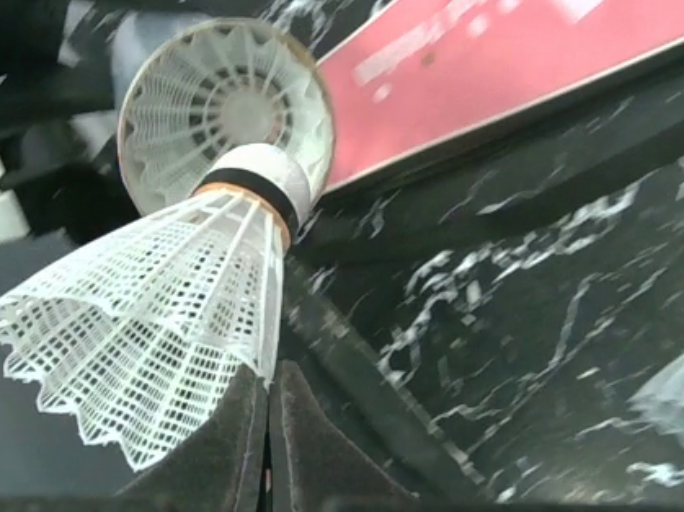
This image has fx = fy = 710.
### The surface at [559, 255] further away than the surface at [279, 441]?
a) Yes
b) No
a) Yes

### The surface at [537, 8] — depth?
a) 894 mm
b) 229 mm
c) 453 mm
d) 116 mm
c) 453 mm

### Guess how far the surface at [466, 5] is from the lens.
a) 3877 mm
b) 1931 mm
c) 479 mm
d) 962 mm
c) 479 mm

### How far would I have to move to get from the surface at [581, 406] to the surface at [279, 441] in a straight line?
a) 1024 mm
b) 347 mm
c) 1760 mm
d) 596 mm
b) 347 mm

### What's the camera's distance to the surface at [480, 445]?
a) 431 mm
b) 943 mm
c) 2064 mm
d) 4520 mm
a) 431 mm

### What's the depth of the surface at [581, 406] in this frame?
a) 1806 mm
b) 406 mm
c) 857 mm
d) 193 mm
b) 406 mm

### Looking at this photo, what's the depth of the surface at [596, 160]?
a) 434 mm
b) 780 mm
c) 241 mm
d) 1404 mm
a) 434 mm

